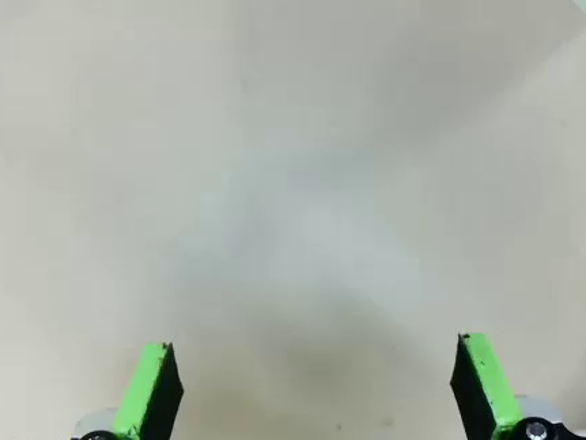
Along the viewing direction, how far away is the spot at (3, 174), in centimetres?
The depth is 23.8 centimetres.
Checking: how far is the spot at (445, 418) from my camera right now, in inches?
Somewhere near 10.0 inches.
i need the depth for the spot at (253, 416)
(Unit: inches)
Around 9.5 inches.
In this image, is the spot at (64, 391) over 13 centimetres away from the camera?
Yes
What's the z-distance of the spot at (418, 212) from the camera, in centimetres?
Close to 26.5 centimetres.
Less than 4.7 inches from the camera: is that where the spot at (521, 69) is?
No
